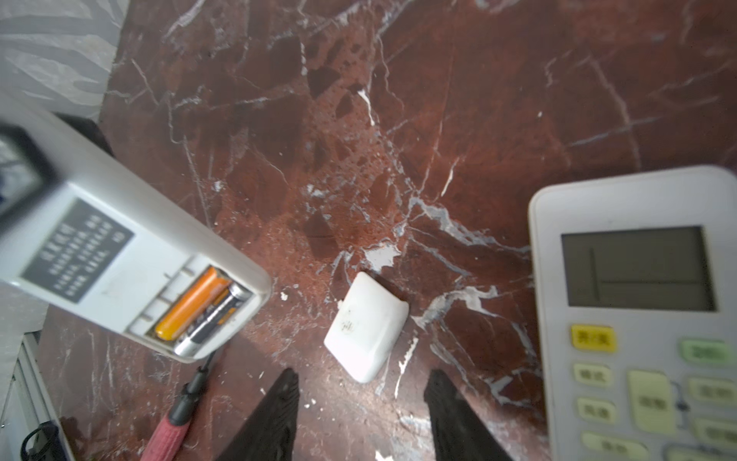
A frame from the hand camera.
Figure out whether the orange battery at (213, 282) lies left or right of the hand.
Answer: Left.
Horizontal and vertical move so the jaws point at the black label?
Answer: Left: 8.6 cm / up: 4.8 cm.
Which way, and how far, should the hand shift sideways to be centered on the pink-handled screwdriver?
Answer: Left: 14.3 cm.
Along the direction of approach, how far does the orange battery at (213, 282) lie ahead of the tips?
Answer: 1.8 cm.
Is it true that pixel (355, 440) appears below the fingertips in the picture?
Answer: Yes.
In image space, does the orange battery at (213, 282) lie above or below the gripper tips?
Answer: Above.
